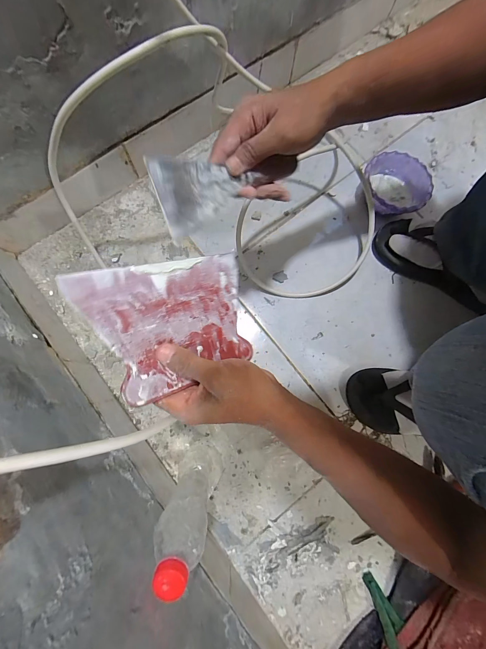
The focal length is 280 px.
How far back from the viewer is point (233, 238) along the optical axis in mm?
536

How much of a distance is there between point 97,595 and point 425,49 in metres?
0.555

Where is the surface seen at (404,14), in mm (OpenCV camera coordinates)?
(389, -745, 668)

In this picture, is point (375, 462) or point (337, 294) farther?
point (337, 294)

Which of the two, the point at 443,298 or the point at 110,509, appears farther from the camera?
the point at 443,298

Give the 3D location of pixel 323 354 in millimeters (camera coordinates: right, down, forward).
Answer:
(147, 55, 509)

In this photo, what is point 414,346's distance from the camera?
0.513 meters

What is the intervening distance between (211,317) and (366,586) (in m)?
0.502

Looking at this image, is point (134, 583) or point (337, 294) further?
point (337, 294)

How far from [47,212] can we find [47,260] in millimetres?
91

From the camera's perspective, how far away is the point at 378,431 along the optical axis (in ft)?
1.578

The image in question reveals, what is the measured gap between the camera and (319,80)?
0.268m

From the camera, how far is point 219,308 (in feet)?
0.978

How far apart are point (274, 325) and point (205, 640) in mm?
408

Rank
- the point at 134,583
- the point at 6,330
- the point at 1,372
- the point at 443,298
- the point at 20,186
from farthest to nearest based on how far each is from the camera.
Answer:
the point at 443,298 → the point at 20,186 → the point at 6,330 → the point at 1,372 → the point at 134,583

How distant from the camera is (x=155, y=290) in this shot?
0.266 m

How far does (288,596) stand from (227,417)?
0.407 metres

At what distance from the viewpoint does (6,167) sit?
1.316ft

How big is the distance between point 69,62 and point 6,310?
0.327 meters

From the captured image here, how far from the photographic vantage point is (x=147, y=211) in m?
0.560

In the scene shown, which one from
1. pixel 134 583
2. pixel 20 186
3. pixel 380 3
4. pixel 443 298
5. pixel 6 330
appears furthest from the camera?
pixel 380 3

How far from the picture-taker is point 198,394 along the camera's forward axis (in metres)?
0.250

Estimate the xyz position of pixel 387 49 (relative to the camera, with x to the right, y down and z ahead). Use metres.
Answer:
(0.140, -0.266, 0.269)
